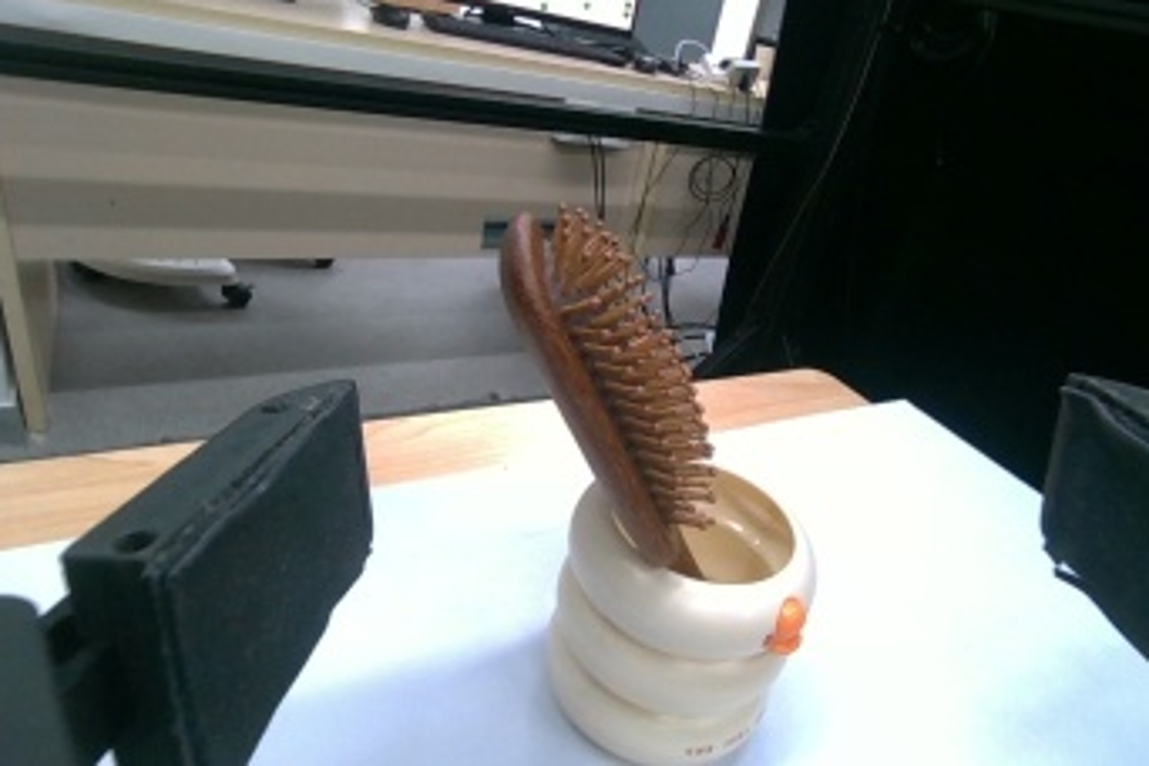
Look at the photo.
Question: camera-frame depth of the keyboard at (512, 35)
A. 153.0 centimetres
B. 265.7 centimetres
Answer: A.

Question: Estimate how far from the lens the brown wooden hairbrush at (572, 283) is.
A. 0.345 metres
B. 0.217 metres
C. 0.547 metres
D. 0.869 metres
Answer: B.

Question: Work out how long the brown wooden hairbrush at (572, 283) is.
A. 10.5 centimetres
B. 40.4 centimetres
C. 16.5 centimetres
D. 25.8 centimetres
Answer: A.

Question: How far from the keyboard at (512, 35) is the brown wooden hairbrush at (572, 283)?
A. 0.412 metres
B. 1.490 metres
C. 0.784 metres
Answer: B.

